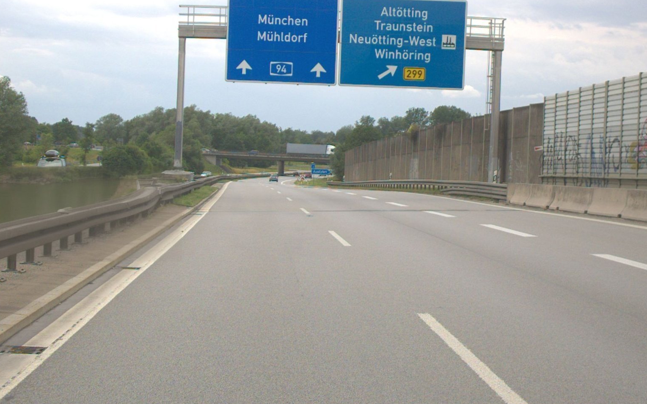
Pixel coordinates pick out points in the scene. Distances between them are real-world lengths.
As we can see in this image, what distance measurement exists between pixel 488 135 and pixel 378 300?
208 ft

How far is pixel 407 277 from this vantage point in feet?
64.8

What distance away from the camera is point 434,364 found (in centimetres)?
1114

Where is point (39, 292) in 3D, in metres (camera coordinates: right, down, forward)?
(-3.01, 0.96, 15.34)

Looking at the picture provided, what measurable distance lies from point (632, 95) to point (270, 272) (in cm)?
2850

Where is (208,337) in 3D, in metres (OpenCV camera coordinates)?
(-1.00, 1.18, 12.68)

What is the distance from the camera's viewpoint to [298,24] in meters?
68.2

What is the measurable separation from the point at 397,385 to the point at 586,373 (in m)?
1.53

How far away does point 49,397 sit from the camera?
939 cm

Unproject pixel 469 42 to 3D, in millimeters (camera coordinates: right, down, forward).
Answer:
(6905, -7537, 68721)

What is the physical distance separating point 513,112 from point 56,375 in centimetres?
5998

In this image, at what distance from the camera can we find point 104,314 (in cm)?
1444

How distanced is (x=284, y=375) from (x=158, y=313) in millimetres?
4273

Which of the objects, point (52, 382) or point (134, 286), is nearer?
point (52, 382)

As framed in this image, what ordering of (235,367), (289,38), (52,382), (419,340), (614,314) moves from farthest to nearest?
(289,38), (614,314), (419,340), (235,367), (52,382)

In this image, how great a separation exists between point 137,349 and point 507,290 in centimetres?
711

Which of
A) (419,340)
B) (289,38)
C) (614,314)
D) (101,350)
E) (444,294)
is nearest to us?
(101,350)

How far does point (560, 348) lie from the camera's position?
1223cm

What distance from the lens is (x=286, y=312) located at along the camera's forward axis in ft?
48.9

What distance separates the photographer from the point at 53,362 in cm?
1109

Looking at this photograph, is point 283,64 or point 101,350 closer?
point 101,350

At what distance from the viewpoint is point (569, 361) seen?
11.4m

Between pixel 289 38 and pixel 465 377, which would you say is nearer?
pixel 465 377
